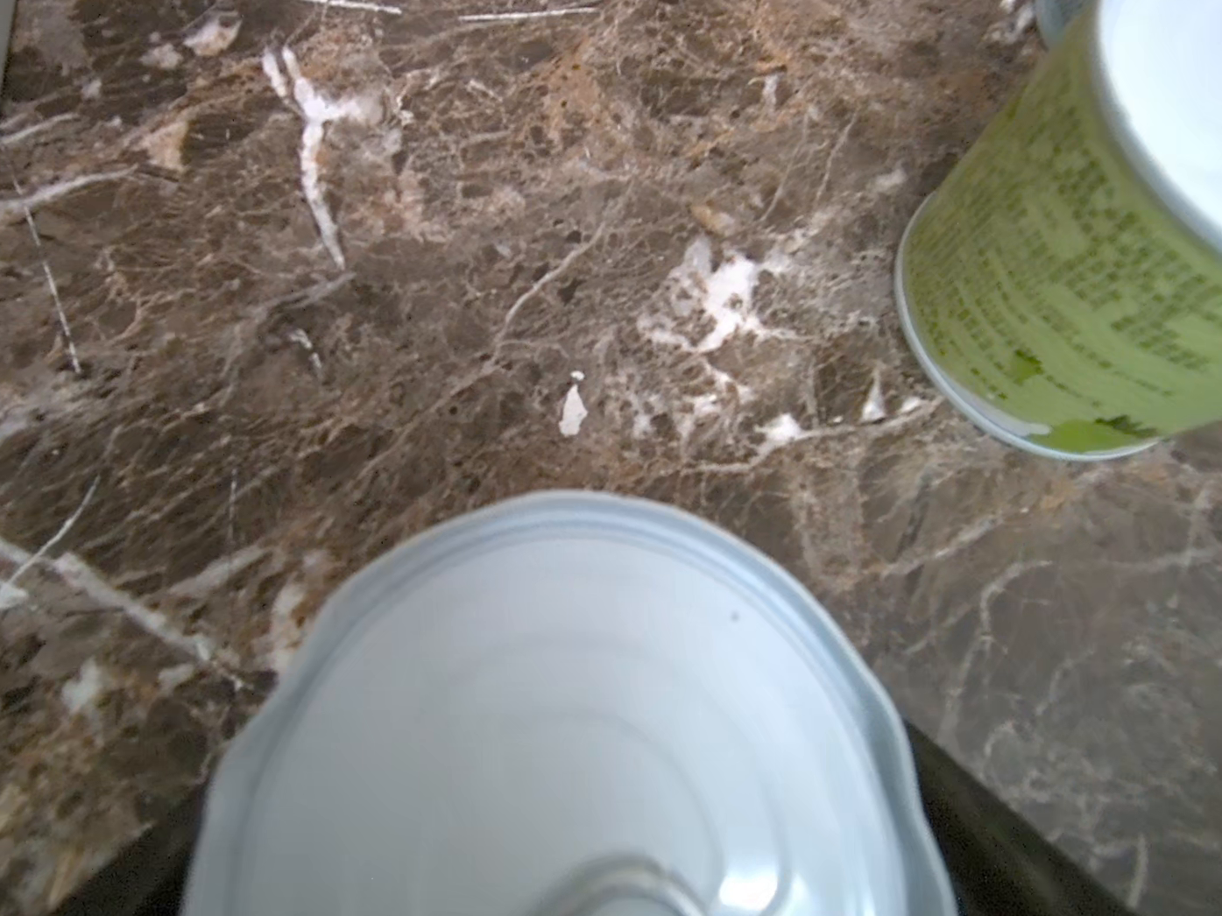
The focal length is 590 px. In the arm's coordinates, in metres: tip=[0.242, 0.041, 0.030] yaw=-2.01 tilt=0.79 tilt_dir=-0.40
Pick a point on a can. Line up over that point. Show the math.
Can: at (1162, 257)
Where the gripper would land: (585, 733)
Error right in the image ≈ 0.087 m
Error up in the image ≈ 0.067 m
Image right, in the arm's axes = (cos(yaw), sin(yaw)) = (cos(-2.01), sin(-2.01)) = (-0.425, -0.905)
Image up, in the arm's axes = (-sin(yaw), cos(yaw)) = (0.905, -0.425)
Move = error right × image right + error up × image up = 0.087 × (-0.425, -0.905) + 0.067 × (0.905, -0.425) = (0.024, -0.107) m
Goal = tip + move = (0.242, 0.041) + (0.024, -0.107) = (0.266, -0.066) m
Length of the move = √(0.024² + (-0.107)²) = 0.110 m
Lined up to begin with (within 0.02 m)? 0.110 ≥ 0.02, so no
